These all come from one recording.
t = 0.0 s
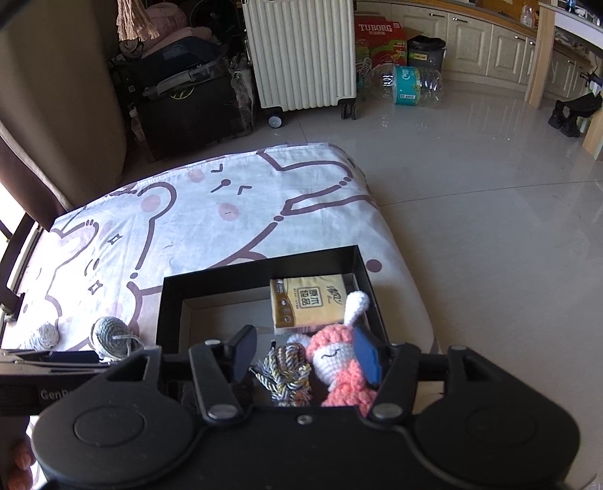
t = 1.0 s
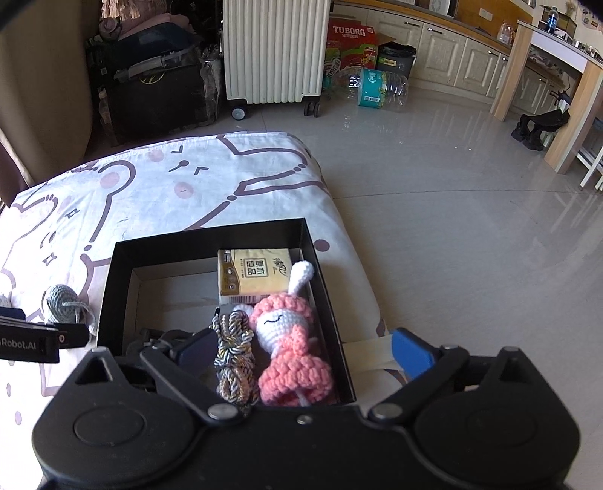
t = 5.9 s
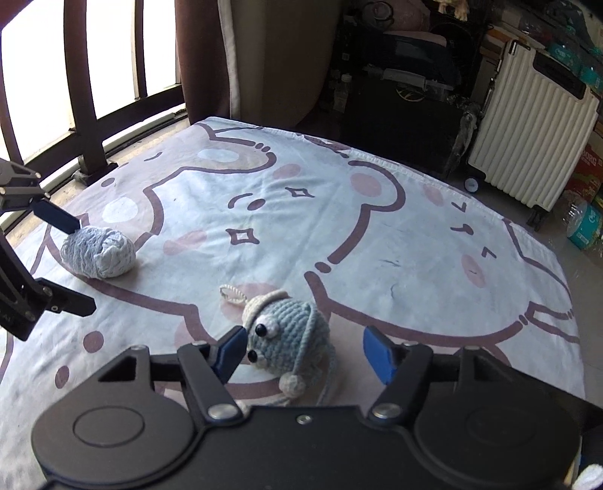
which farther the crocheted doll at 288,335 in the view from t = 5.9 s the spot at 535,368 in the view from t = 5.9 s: the spot at 535,368 in the view from t = 5.9 s
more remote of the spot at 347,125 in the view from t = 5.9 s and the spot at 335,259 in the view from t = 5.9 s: the spot at 347,125 in the view from t = 5.9 s
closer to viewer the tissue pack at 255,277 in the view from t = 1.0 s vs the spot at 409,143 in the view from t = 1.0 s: the tissue pack at 255,277 in the view from t = 1.0 s
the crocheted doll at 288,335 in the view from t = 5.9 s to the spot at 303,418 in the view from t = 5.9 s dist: 8 cm
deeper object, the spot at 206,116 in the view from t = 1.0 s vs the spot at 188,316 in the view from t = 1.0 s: the spot at 206,116 in the view from t = 1.0 s
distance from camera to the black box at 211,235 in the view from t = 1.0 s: 26 cm
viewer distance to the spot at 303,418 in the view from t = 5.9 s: 5 cm
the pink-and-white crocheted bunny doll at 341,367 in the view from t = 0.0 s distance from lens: 21 cm
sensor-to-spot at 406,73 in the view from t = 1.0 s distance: 109 cm
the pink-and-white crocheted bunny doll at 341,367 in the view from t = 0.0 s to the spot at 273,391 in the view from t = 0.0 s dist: 6 cm
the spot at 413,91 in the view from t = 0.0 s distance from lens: 90 cm
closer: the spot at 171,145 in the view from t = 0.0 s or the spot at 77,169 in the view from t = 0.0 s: the spot at 77,169 in the view from t = 0.0 s
